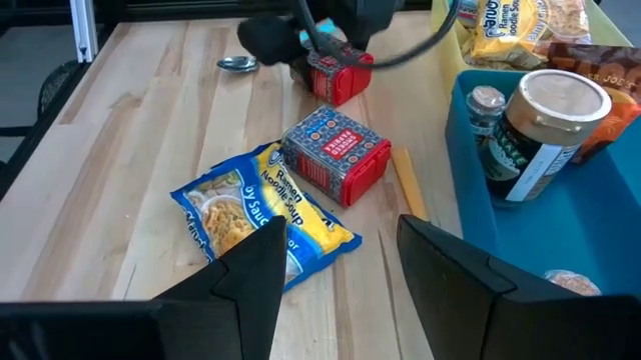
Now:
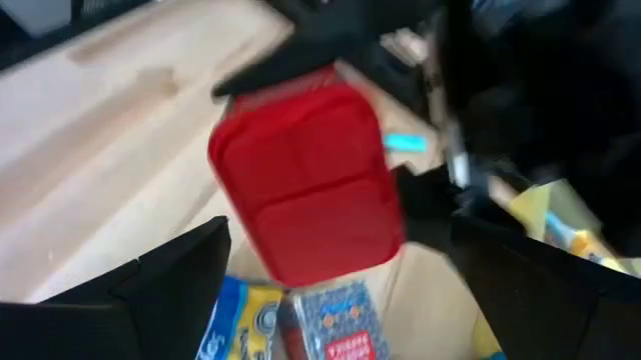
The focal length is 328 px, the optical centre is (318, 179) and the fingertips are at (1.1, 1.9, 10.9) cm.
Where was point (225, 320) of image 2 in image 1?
[251, 177]
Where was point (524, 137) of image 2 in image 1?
out of view
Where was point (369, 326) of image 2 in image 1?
[347, 125]
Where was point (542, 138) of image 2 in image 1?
out of view
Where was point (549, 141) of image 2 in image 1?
out of view
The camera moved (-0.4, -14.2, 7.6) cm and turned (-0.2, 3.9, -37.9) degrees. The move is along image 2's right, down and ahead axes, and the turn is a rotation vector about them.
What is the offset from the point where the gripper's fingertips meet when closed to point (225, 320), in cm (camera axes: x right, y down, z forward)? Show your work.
Same point in image 1: (251, 177)
Lens distortion: small
Without the rotation = (251, 177) rotated by (0.2, -3.9, 37.9) degrees = (245, 127)
Parallax in y = 127 - 320 = -193 px
Pixels from centre = 127 - 179 = -52 px
Depth = (focal length * move down - pixels from centre * move ahead) / parallax = (328 * (-14.2) - (-52) * 7.6) / (-193) = (-4657.6 - (-395.2)) / (-193) = -4262.4 / (-193) = 22.1 cm
Right of the camera = (x - centre x) * depth / focal length = (225 - 318) * 22.1 / 328 = -6.3 cm
Down from the camera = (y - centre y) * depth / focal length = (320 - 179) * 22.1 / 328 = 9.5 cm
Offset = (right, down, depth) - fingertips = (-6.3, 9.5, 22.1) - (1.1, 1.9, 10.9) = (-7.4, 7.6, 11.2) cm
If I closed now, would that point be between the fingertips? no
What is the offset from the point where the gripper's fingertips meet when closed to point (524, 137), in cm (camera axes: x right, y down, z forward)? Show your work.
Same point in image 1: out of view, so can't triangulate
Depth by eye ≈ 11.1 cm
Right of the camera = (x - centre x) * depth / focal length = (524 - 318) * 11.1 / 328 = 7.0 cm
Down from the camera = (y - centre y) * depth / focal length = (137 - 179) * 11.1 / 328 = -1.4 cm
Offset = (right, down, depth) - fingertips = (7.0, -1.4, 11.1) - (1.1, 1.9, 10.9) = (5.9, -3.3, 0.2) cm
If I closed now, would that point be between the fingertips? no
